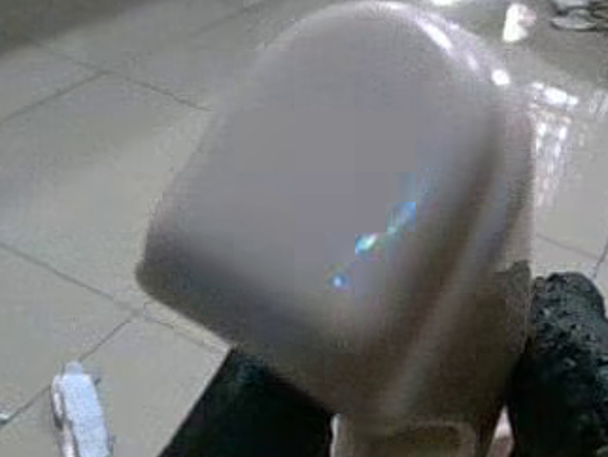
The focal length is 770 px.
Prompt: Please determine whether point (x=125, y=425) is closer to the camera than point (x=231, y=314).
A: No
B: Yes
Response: A

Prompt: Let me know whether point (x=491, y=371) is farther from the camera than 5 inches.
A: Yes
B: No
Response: B

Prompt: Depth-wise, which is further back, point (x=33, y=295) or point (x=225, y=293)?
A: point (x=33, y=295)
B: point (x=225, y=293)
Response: A

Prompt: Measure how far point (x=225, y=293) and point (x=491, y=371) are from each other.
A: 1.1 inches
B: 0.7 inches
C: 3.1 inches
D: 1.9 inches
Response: A

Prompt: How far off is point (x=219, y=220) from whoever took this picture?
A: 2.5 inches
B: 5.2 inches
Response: A

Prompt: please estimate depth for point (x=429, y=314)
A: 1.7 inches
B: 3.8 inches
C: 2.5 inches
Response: C

